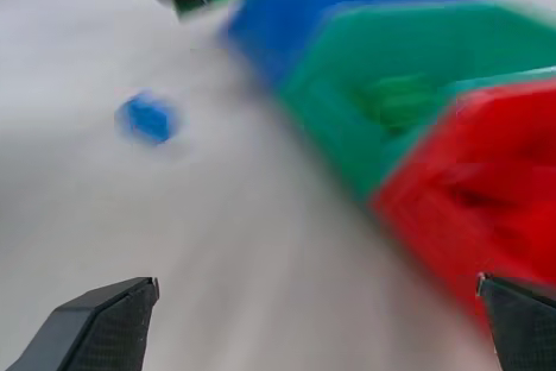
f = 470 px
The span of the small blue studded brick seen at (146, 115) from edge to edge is 1.3 inches.
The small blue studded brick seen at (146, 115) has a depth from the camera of 11.5 inches.
